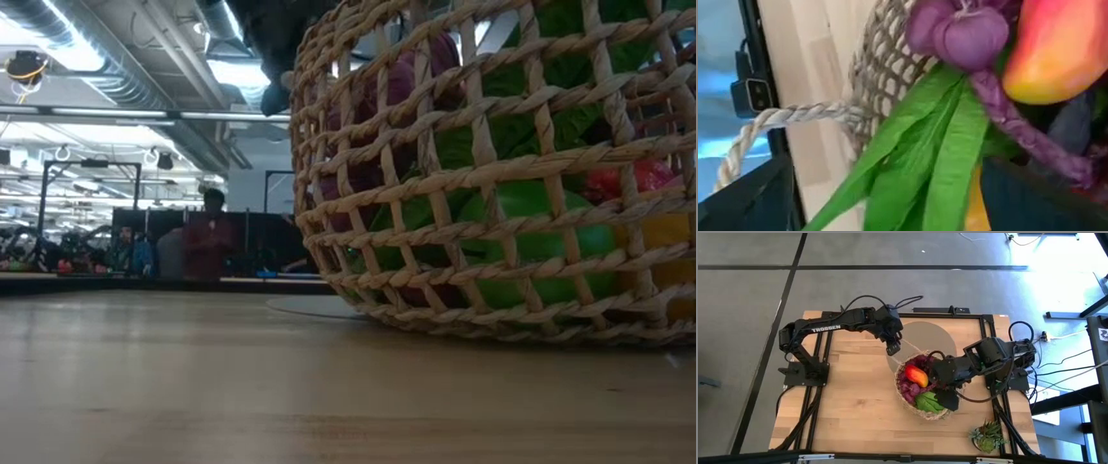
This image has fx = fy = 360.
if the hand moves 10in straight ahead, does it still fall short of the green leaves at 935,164 nope
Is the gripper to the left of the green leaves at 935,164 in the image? yep
